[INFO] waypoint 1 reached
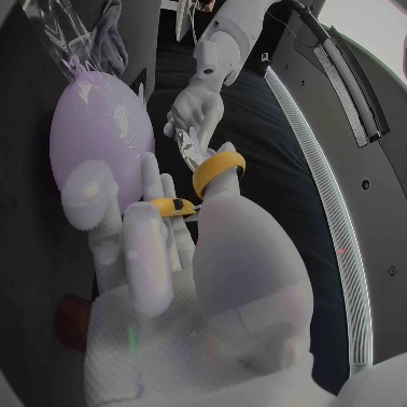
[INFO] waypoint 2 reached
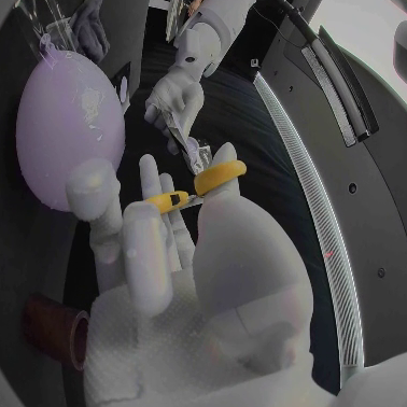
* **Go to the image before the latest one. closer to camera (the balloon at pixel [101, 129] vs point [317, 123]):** The balloon at pixel [101, 129].
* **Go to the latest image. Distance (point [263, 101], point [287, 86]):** 0.51 m.
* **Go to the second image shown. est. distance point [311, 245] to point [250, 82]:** 2.53 m.
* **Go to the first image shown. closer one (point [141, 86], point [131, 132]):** Point [131, 132].
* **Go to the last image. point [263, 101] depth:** 2.04 m.
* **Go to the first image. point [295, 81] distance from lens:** 1.52 m.
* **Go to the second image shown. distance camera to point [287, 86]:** 1.57 m.
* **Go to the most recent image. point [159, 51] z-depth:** 1.73 m.
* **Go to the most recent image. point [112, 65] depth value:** 0.31 m.
